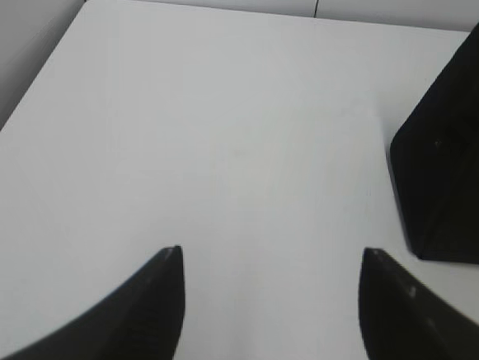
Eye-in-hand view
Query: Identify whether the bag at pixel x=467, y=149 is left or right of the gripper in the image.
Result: The bag at pixel x=467, y=149 lies to the gripper's right.
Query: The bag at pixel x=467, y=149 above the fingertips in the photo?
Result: Yes.
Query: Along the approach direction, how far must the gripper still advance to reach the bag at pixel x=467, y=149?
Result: The bag at pixel x=467, y=149 lies ahead of the gripper tips, along the gripper axis, by 21.2 centimetres.
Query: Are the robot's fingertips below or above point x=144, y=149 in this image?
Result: In the image, the robot's fingertips are below point x=144, y=149.
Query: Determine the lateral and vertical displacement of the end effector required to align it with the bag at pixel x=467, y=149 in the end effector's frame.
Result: The alignment correction needed for the bag at pixel x=467, y=149 in the gripper frame is 16.0 centimetres right and 3.0 centimetres down.
